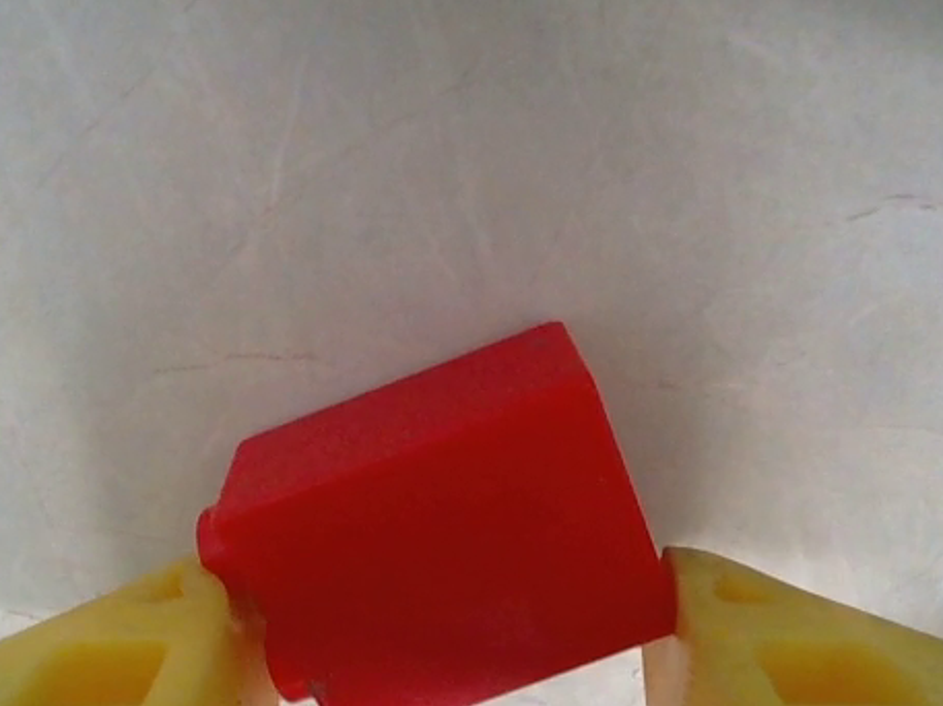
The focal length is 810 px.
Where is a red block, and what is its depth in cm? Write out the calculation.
Pixel: (438, 546)
Edge pixels: (263, 611), (623, 472)
Apparent size = √((623 − 263)² + (611 − 472)²) = 386 px
True size ≈ 3.6 cm
Depth = focal length × true size ÷ apparent size = 810 × 3.6 ÷ 386 = 7.6 cm
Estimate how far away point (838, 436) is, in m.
0.096
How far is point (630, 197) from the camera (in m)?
0.085
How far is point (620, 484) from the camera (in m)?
0.076
